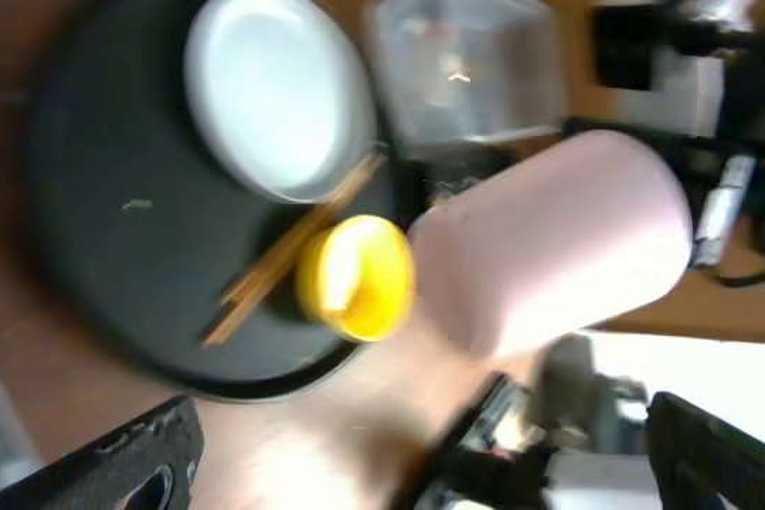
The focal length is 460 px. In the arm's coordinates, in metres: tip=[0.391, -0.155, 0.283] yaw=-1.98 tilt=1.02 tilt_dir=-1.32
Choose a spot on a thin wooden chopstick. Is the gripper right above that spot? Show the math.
Thin wooden chopstick: at (269, 269)
Spot straight below the gripper: (38, 335)
Offset right in the image ≈ 0.159 m
Offset up in the image ≈ 0.048 m
Image right, in the arm's axes = (cos(yaw), sin(yaw)) = (cos(-1.98), sin(-1.98)) = (-0.398, -0.917)
Image up, in the arm's axes = (-sin(yaw), cos(yaw)) = (0.917, -0.398)
Move = offset right * image right + offset up * image up = 0.159 * (-0.398, -0.917) + 0.048 * (0.917, -0.398) = (-0.019, -0.165) m
Target = tip + move = (0.391, -0.155) + (-0.019, -0.165) = (0.372, -0.320) m
Length of the move = sqrt((-0.019)^2 + (-0.165)^2) = 0.166 m
Lined up (within 0.02 m)? 0.166 >= 0.02, so no
